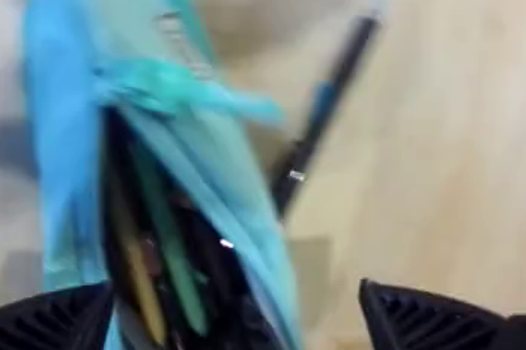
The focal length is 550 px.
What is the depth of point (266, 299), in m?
0.235
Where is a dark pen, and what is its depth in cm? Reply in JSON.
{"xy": [289, 171], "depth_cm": 30.7}
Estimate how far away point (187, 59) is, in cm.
23.3
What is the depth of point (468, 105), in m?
0.327
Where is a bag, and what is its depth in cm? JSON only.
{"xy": [136, 110], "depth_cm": 20.0}
